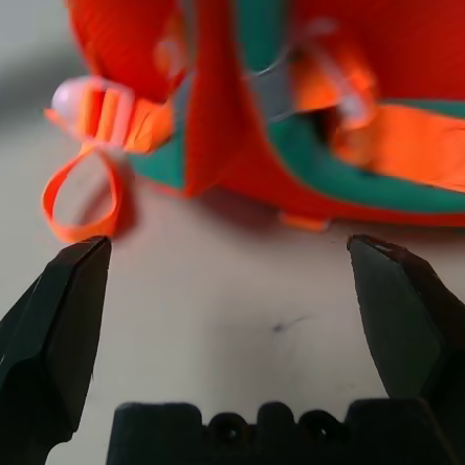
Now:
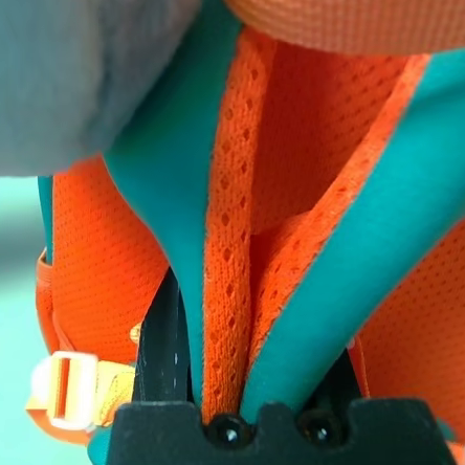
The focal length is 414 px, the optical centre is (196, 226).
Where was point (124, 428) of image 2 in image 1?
on the gripper
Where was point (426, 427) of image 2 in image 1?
on the gripper
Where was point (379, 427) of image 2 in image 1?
on the gripper
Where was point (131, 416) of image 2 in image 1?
on the gripper
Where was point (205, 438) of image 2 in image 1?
on the gripper
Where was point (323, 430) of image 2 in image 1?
on the gripper
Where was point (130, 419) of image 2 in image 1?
on the gripper
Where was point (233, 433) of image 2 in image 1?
on the gripper
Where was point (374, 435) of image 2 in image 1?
on the gripper
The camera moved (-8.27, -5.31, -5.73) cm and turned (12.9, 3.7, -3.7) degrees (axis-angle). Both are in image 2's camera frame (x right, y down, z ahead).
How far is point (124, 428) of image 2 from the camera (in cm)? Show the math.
Same point in image 1: it moves with the camera, so can't triangulate
Depth by eye: about 6.5 cm
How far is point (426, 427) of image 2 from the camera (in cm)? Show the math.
Same point in image 1: it moves with the camera, so can't triangulate
Depth by eye: about 6.2 cm
